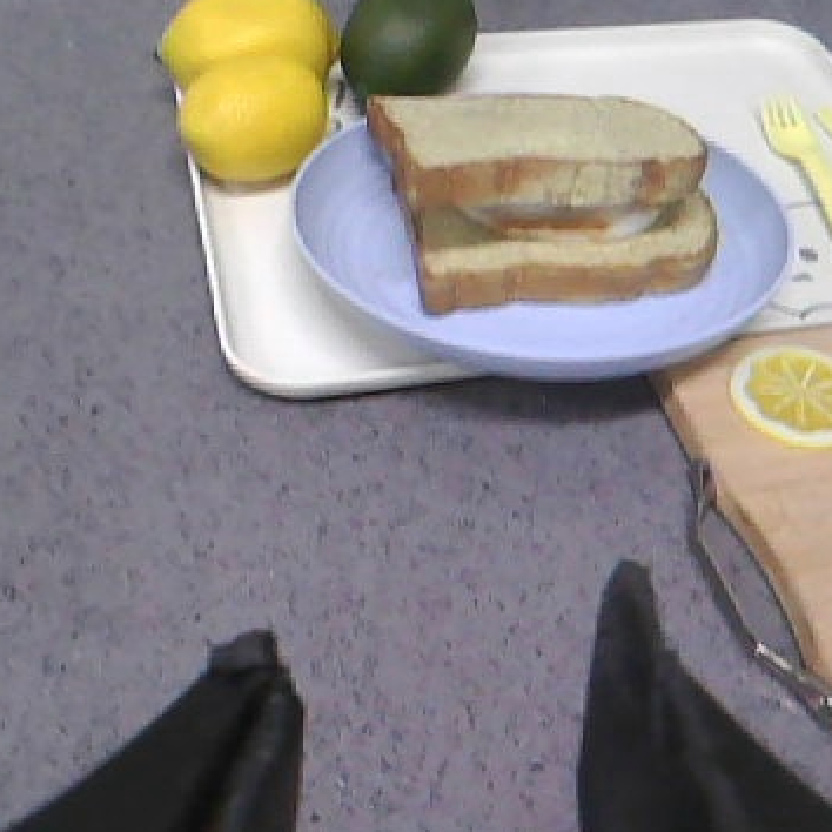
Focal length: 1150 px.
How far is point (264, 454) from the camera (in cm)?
45.7
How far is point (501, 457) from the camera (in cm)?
46.5
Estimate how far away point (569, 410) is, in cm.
48.5
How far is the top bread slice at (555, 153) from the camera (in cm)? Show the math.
Real size: about 13.5 cm
Opposite edges: (386, 153), (706, 153)
Size in pixels = 706 - 386 = 320 px
Distance = focal length * real size / size in pixels = 1150 * 13.5 / 320 = 48.5 cm
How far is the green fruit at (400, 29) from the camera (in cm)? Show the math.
Real size: about 6.8 cm
Opposite edges: (344, 29), (475, 29)
Size in pixels = 475 - 344 = 131 px
Distance = focal length * real size / size in pixels = 1150 * 6.8 / 131 = 59.7 cm
